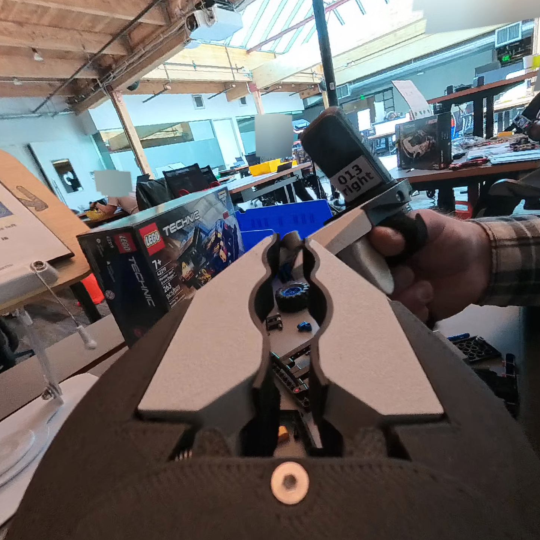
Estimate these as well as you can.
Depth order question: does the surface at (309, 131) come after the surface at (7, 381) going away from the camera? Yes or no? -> No
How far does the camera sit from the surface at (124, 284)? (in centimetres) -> 33.7
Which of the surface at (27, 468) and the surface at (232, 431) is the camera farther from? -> surface at (27, 468)
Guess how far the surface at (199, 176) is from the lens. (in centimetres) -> 337.6
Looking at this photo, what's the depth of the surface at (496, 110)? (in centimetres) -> 352.9
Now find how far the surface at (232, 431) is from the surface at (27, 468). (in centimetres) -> 35.8
